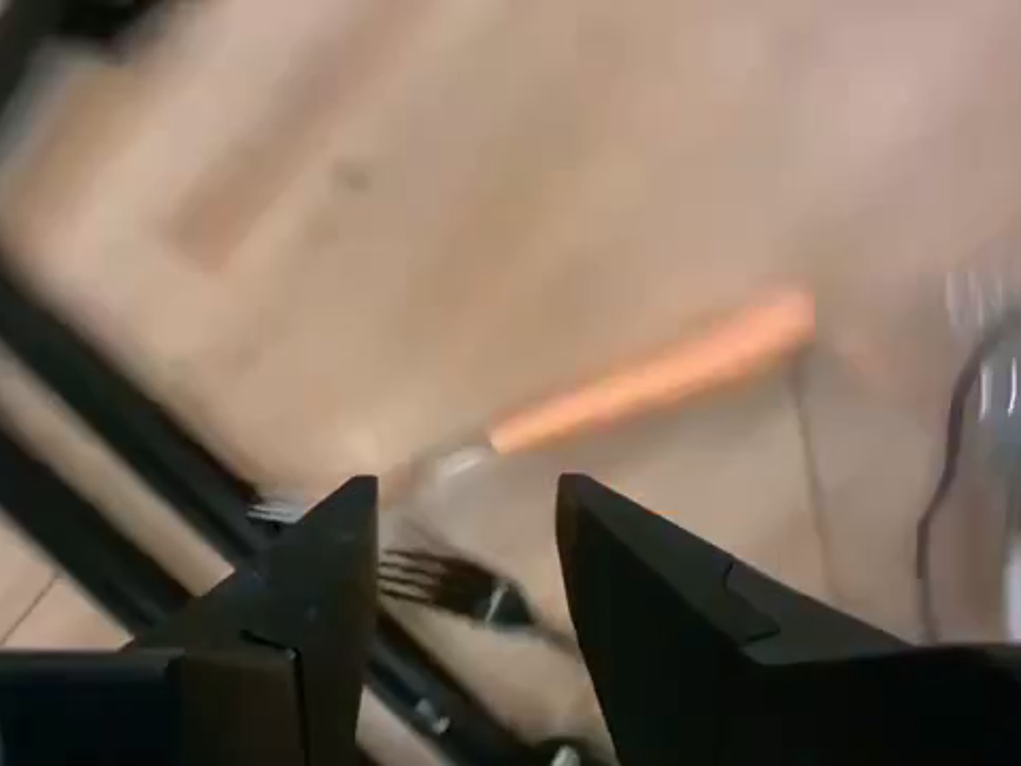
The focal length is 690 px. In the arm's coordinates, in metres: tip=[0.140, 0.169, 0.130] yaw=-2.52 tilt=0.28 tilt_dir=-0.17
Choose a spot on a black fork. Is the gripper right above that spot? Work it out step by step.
Black fork: at (439, 579)
Where the gripper would land: (518, 384)
Offset right in the picture: about -0.029 m
Offset up in the picture: about -0.076 m
Picture right, in the arm's axes = (cos(yaw), sin(yaw)) = (cos(-2.52), sin(-2.52)) = (-0.813, -0.582)
Picture up, in the arm's axes = (-sin(yaw), cos(yaw)) = (0.582, -0.813)
Move = offset right * picture right + offset up * picture up = -0.029 * (-0.813, -0.582) + (-0.076) * (0.582, -0.813) = (-0.021, 0.079) m
Goal = tip + move = (0.140, 0.169) + (-0.021, 0.079) = (0.119, 0.248) m
Length of the move = sqrt((-0.021)^2 + 0.079^2) = 0.082 m
Lined up (within 0.02 m)? 0.082 >= 0.02, so no
